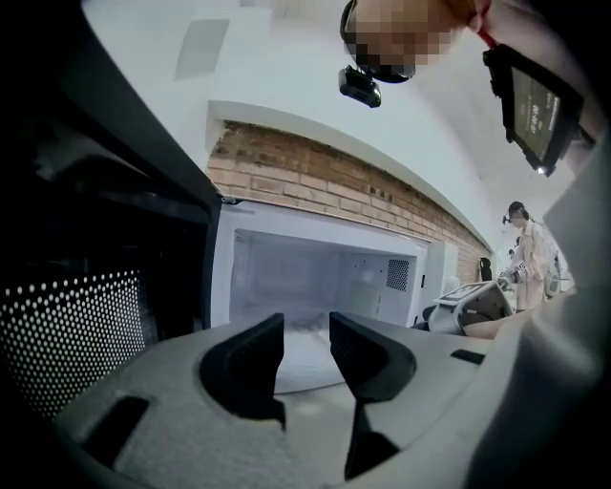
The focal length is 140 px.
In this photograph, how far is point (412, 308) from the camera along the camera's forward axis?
0.696ft

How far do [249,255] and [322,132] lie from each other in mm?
507

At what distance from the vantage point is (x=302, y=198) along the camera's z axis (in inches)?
21.28

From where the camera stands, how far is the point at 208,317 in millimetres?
108

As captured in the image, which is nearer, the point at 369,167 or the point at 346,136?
the point at 346,136

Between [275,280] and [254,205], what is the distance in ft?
1.026

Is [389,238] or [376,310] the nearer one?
[389,238]

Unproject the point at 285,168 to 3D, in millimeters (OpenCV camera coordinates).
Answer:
(-75, -298, 522)

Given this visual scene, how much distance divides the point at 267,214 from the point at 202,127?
498 millimetres

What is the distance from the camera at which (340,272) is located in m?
0.459

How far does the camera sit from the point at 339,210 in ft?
1.944

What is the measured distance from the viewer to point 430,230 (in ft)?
2.743

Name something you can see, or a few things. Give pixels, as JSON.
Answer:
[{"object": "open door", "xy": [81, 326]}]

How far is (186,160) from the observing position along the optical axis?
2.10 inches

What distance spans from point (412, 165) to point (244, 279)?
0.869m

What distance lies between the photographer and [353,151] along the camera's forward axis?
0.544m

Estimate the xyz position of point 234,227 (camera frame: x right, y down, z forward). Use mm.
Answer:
(-69, -16, 132)

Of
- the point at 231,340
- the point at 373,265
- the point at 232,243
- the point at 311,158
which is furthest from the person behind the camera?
the point at 311,158
